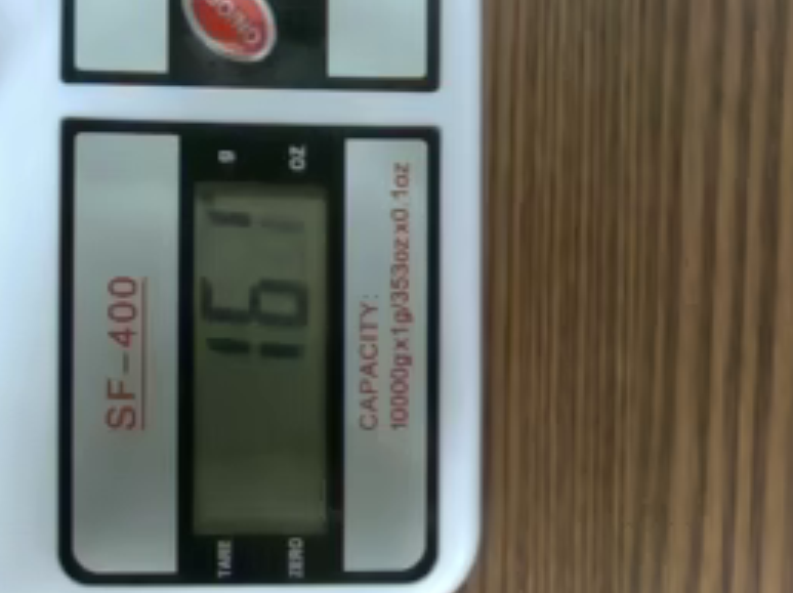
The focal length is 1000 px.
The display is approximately two centimetres in width.
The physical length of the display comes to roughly five centimetres.
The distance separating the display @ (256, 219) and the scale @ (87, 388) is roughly three centimetres.
